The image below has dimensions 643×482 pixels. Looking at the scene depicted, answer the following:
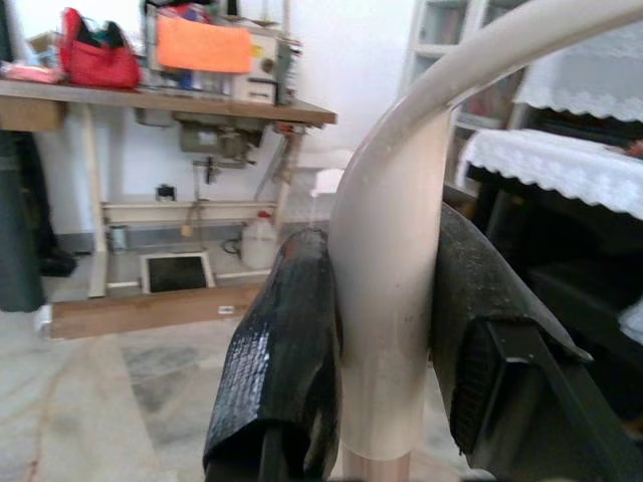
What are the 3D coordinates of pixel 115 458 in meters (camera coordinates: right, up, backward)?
(-0.451, -0.486, -0.879)

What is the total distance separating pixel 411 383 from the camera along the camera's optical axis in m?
0.088

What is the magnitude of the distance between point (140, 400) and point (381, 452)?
3.601 feet

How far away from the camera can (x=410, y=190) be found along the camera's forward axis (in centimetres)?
6.9

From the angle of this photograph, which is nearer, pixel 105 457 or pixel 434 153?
pixel 434 153

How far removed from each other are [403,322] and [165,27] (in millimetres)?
1330

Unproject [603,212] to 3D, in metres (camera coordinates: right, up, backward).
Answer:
(0.645, 0.051, -0.935)

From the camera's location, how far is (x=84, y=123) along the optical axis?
4.087ft

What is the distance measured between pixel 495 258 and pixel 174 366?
3.974 feet

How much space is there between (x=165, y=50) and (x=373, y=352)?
133.2cm

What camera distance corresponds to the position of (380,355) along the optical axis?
0.082 m

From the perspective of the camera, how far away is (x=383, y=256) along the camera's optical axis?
0.233ft

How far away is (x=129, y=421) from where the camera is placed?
3.149ft

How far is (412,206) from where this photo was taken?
70 mm

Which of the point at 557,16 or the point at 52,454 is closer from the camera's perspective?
the point at 557,16

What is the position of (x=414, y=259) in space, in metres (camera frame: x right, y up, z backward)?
(0.016, -0.004, -0.072)

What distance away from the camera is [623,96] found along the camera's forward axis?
3.732 feet

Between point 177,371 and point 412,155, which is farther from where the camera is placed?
point 177,371

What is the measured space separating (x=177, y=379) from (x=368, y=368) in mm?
1145

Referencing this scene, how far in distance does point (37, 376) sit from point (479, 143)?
4.544 feet

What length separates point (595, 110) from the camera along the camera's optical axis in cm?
120.1
